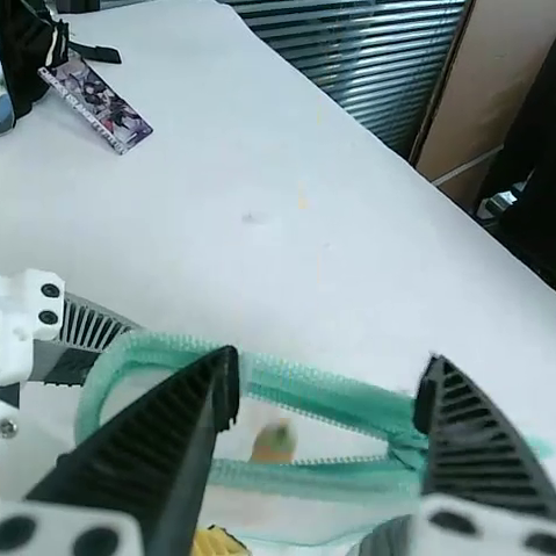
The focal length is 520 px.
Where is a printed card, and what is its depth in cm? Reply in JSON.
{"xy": [103, 102], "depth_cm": 48.5}
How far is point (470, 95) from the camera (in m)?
1.191
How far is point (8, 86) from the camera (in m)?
0.431
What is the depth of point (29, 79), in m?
0.456
